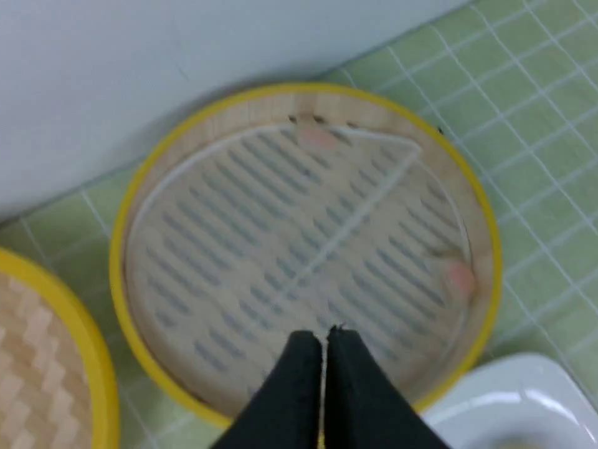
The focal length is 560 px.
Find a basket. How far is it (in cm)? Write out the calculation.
Position in the image: (119, 256)
Edge pixels: (109, 265), (498, 237)
Apparent size = sqrt((498 - 109)**2 + (265 - 237)**2) = 390 px
Real size ~ 25.9 cm
Distance from the camera = focal length * real size / apparent size = 560 * 25.9 / 390 = 37.2 cm
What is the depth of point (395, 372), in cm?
38.3
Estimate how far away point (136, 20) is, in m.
0.282
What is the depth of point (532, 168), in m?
0.479
